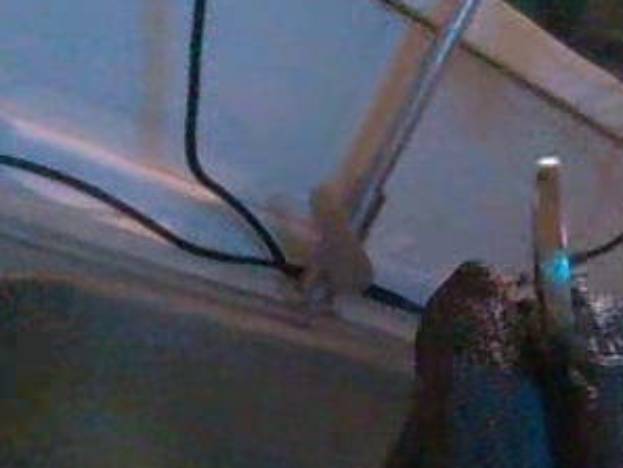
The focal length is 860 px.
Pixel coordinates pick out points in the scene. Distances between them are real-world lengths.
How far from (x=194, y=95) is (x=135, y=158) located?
0.315ft

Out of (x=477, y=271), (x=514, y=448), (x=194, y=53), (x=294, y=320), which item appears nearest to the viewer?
(x=514, y=448)

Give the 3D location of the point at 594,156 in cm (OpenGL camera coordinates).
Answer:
(21.9, 6.1, -63.3)

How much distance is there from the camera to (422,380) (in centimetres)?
7.5

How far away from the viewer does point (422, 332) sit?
8.4cm

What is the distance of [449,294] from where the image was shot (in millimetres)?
86

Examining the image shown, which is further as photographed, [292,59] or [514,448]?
[292,59]

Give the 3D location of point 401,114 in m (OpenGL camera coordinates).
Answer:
(0.057, 0.074, -0.523)

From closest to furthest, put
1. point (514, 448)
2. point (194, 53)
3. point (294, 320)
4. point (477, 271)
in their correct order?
point (514, 448) < point (477, 271) < point (194, 53) < point (294, 320)

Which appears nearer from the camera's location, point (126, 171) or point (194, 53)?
point (194, 53)

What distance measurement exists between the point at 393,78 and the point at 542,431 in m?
0.505

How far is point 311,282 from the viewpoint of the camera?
1.774 ft

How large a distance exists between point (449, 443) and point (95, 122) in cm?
47.6

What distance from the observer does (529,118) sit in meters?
0.602

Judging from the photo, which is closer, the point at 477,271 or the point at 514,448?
the point at 514,448

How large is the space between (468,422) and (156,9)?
465 mm

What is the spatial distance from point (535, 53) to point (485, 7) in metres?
0.057

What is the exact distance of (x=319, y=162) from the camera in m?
0.568

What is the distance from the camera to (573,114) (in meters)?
0.608

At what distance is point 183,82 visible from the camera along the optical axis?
521 millimetres

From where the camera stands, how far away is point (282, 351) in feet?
1.637

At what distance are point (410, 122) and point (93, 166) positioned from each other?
18.7 cm

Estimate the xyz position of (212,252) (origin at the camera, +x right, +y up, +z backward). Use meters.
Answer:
(-0.059, -0.012, -0.543)
